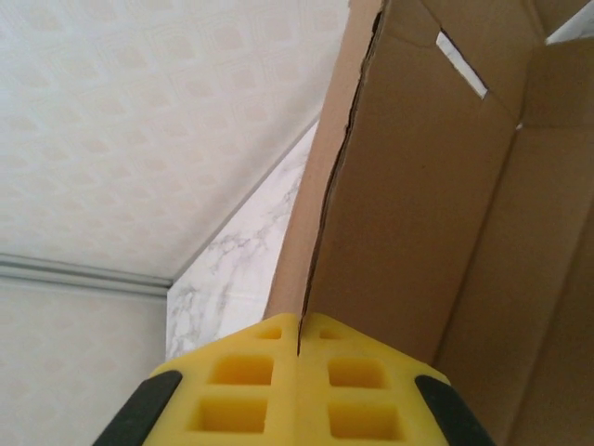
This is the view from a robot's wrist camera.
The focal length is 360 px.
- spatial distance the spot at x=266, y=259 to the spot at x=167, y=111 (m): 0.199
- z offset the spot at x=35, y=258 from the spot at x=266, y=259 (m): 0.160
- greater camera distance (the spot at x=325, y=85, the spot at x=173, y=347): spot at x=173, y=347
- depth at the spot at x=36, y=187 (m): 0.457
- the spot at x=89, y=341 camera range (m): 0.600
